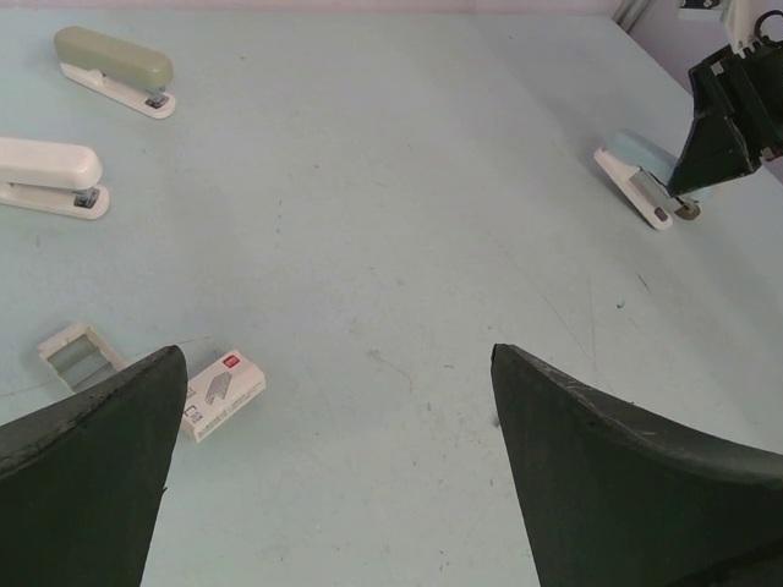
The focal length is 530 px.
The breadth of the stapler at (122, 70) is about 2.0 inches.
